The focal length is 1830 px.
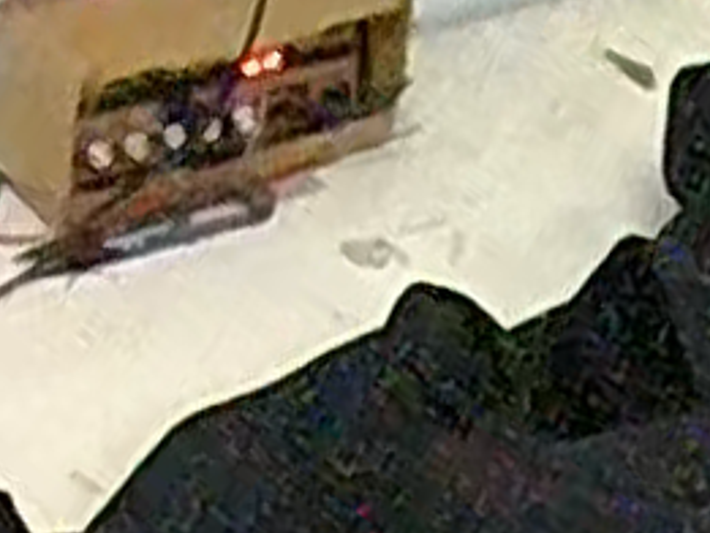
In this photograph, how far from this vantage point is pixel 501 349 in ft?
2.08

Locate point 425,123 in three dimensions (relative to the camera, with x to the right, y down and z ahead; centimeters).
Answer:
(3.2, -6.6, 85.0)

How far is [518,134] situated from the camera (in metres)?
0.86

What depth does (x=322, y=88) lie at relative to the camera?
0.81m

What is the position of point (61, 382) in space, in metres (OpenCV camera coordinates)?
(-0.107, 0.042, 0.663)

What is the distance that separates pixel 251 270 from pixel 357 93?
126 millimetres

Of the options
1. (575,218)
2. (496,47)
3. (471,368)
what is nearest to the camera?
(471,368)

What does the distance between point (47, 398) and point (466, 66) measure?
335 millimetres

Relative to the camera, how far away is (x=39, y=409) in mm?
652

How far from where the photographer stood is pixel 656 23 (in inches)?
38.70

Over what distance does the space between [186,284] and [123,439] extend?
90 mm

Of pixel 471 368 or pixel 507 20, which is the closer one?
pixel 471 368

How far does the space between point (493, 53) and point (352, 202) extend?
0.17 metres

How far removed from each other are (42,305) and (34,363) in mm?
35

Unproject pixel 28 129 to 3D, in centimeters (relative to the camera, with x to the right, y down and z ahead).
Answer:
(-14.1, -5.9, 78.5)

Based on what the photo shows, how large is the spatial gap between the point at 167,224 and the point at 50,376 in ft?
0.36

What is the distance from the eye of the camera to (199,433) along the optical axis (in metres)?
0.61

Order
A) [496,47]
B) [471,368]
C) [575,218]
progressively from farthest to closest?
[496,47], [575,218], [471,368]

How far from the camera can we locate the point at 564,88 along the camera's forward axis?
91.3 cm

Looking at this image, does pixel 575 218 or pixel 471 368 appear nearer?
pixel 471 368

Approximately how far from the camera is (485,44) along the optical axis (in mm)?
931

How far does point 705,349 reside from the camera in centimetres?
61.4
